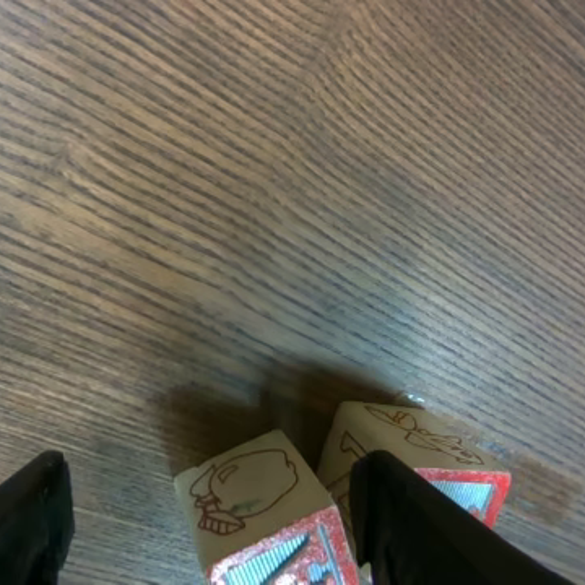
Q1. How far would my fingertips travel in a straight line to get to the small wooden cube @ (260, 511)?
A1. Distance is 0.020 m.

